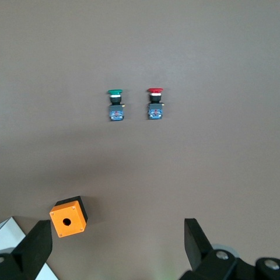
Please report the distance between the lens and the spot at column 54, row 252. 678 mm
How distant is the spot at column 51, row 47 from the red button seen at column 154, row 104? 299 mm
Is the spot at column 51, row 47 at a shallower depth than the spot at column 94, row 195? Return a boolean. true
